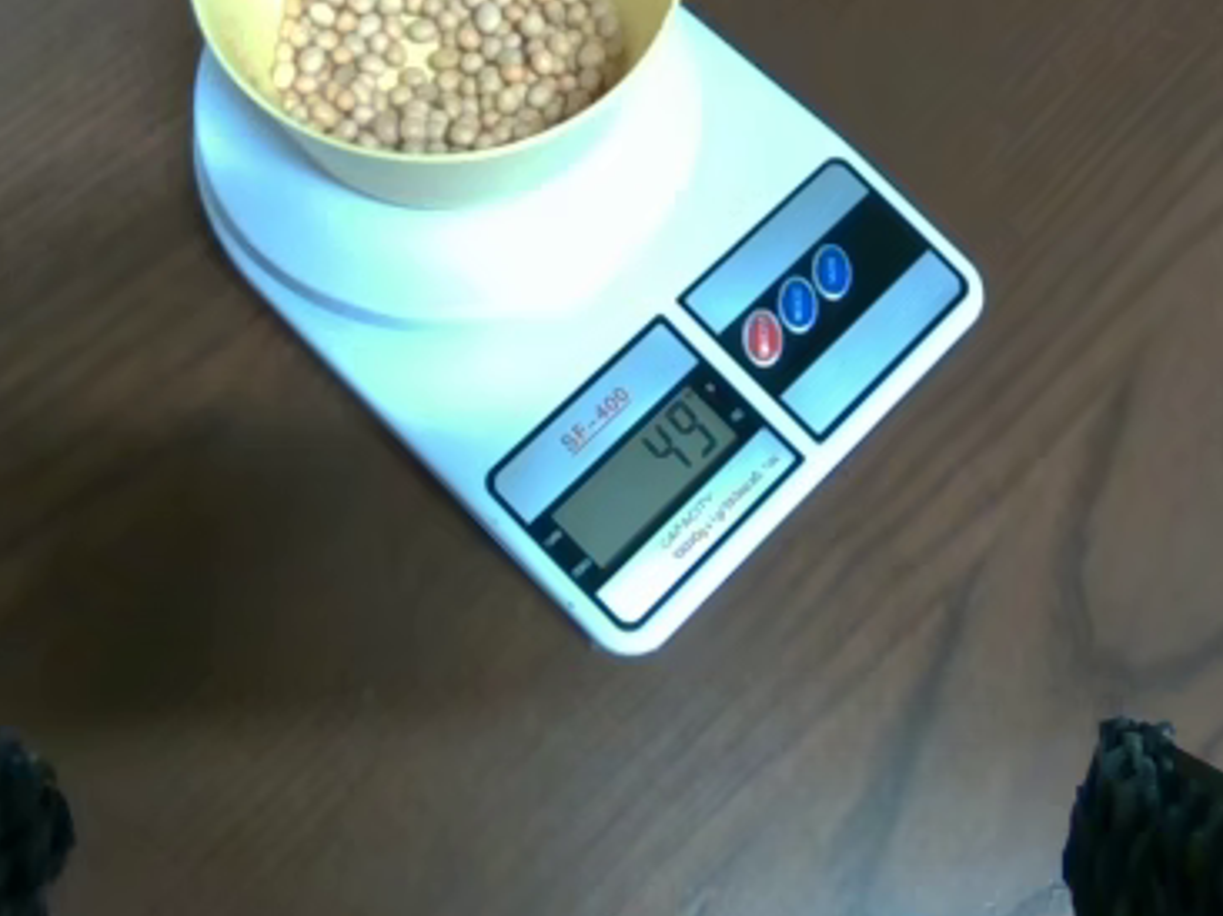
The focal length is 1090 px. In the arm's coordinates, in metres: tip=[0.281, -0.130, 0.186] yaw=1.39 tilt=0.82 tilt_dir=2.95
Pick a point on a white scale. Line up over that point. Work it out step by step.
White scale: pixel (629, 346)
Going straight down, the gripper lands at: (565, 823)
Offset right in the image ~ 0.017 m
Offset up in the image ~ 0.121 m
Image right, in the arm's axes = (cos(yaw), sin(yaw)) = (cos(1.39), sin(1.39)) = (0.180, 0.984)
Image up, in the arm's axes = (-sin(yaw), cos(yaw)) = (-0.984, 0.180)
Move = offset right * image right + offset up * image up = 0.017 * (0.180, 0.984) + 0.121 * (-0.984, 0.180) = (-0.116, 0.039) m
Target = tip + move = (0.281, -0.130) + (-0.116, 0.039) = (0.165, -0.091) m
Length of the move = sqrt((-0.116)**2 + 0.039**2) = 0.122 m
Lined up already (within 0.02 m)? 0.122 >= 0.02, so no
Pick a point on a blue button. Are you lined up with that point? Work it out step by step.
Blue button: pixel (793, 299)
Going straight down, the gripper lands at: (565, 823)
Offset right in the image ~ 0.062 m
Offset up in the image ~ 0.136 m
Image right, in the arm's axes = (cos(yaw), sin(yaw)) = (cos(1.39), sin(1.39)) = (0.180, 0.984)
Image up, in the arm's axes = (-sin(yaw), cos(yaw)) = (-0.984, 0.180)
Move = offset right * image right + offset up * image up = 0.062 * (0.180, 0.984) + 0.136 * (-0.984, 0.180) = (-0.123, 0.085) m
Target = tip + move = (0.281, -0.130) + (-0.123, 0.085) = (0.158, -0.045) m
Length of the move = sqrt((-0.123)**2 + 0.085**2) = 0.150 m
Lined up (within 0.02 m)? 0.150 >= 0.02, so no
